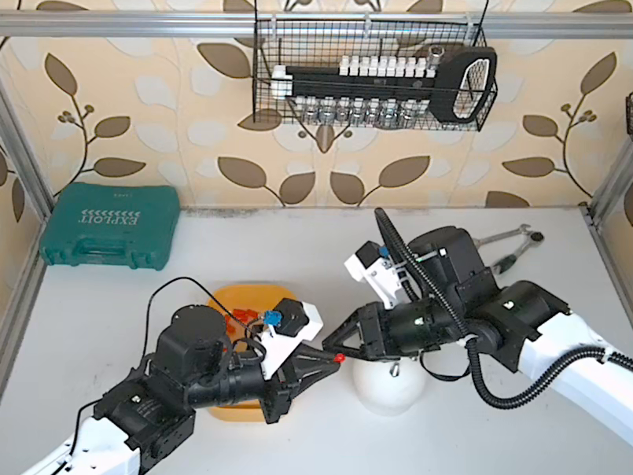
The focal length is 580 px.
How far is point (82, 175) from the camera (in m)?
1.209
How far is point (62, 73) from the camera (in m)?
1.024
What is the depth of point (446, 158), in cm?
117.0
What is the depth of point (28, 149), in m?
1.146
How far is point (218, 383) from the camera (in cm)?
62.5
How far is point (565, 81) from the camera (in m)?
1.034
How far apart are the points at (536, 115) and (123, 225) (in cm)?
82.0
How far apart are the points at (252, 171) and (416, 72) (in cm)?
44.7
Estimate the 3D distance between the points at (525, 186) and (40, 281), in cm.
100.7
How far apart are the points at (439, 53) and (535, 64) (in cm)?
29.8
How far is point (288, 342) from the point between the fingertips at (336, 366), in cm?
11.4
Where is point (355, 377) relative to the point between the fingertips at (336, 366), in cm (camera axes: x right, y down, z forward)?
4.7, 5.3, 20.8
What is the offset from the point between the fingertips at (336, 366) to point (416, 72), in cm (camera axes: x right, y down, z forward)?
12.7, -40.3, 13.2
